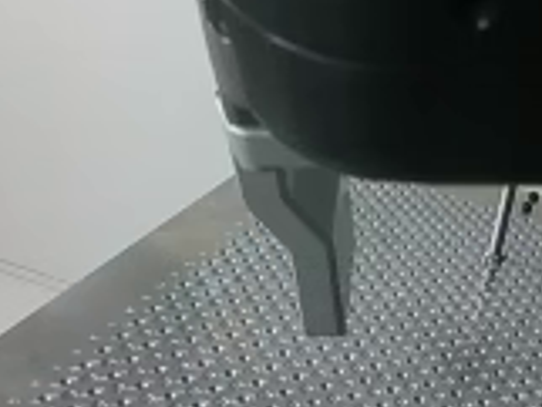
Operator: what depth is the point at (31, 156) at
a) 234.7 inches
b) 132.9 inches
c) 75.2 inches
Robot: c) 75.2 inches
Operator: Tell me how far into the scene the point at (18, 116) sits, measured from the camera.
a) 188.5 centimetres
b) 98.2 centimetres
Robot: a) 188.5 centimetres
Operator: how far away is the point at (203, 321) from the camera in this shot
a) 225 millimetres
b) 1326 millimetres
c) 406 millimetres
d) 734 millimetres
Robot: d) 734 millimetres
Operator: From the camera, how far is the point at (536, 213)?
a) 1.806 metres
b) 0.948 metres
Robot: b) 0.948 metres
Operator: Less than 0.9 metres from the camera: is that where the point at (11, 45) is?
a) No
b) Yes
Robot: a) No
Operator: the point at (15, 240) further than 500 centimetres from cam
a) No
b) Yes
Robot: a) No
